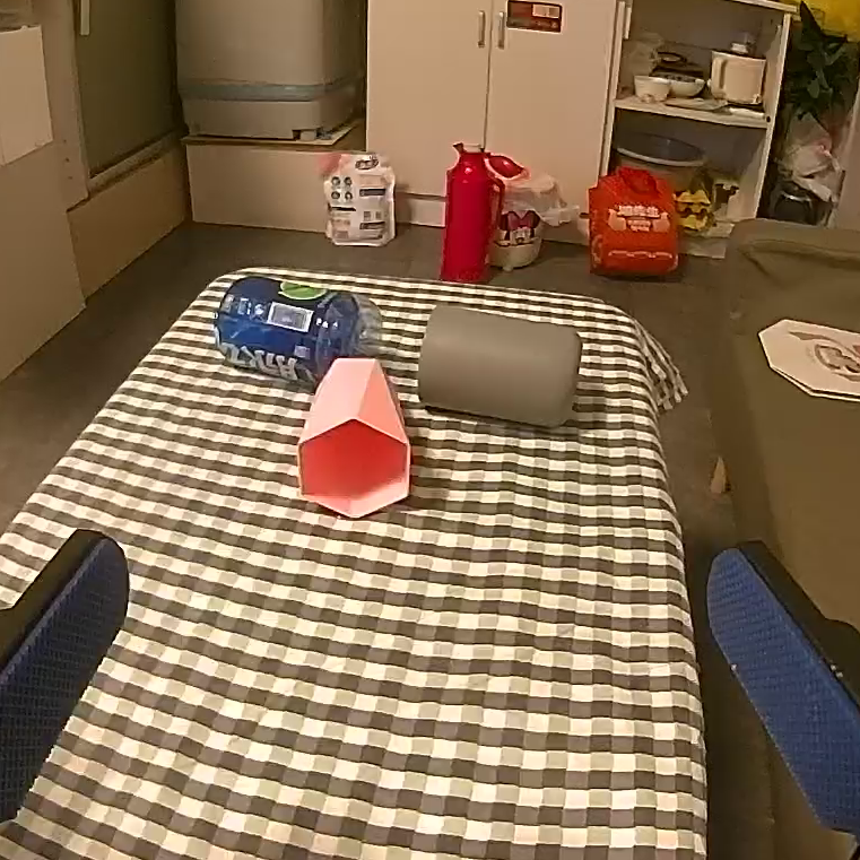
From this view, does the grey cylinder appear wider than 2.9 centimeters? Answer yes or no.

yes

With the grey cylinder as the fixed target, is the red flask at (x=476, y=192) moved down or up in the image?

down

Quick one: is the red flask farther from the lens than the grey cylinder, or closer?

farther

